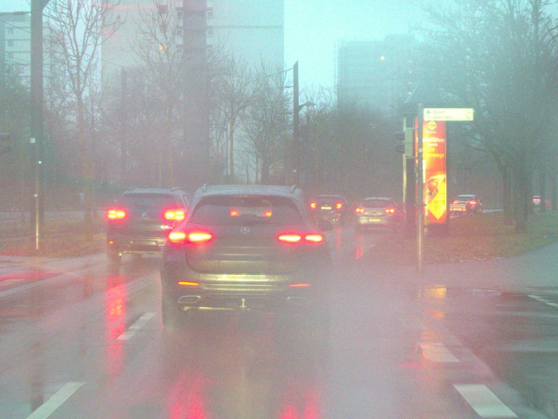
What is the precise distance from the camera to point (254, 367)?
511 inches

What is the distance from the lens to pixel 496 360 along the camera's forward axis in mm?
25967

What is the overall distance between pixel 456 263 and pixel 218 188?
13919 millimetres

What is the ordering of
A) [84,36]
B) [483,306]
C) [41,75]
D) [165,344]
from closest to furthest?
[165,344], [483,306], [41,75], [84,36]

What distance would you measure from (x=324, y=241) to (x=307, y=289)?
514 millimetres

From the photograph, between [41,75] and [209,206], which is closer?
[209,206]

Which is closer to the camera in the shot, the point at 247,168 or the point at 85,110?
the point at 247,168

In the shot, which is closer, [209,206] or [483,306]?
[209,206]

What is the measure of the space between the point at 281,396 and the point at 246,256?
4.73 feet

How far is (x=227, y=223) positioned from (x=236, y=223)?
0.09 meters

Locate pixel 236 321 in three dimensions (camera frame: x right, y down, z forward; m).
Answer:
(-0.43, 1.13, 13.04)

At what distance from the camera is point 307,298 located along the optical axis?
513 inches

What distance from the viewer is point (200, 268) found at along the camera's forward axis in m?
13.1

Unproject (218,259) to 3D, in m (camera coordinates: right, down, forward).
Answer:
(-0.61, 0.50, 13.07)

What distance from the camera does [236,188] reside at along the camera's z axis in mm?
13012

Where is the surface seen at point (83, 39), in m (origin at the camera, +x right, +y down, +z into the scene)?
(-5.49, -4.72, 35.93)

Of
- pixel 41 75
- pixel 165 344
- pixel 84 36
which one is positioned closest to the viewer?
pixel 165 344

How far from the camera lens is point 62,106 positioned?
30.9 m

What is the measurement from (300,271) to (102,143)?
18.5m

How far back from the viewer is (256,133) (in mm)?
13036

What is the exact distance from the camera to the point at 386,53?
85.7 ft

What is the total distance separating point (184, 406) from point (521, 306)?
14147mm

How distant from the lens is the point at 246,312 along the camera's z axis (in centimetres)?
1299
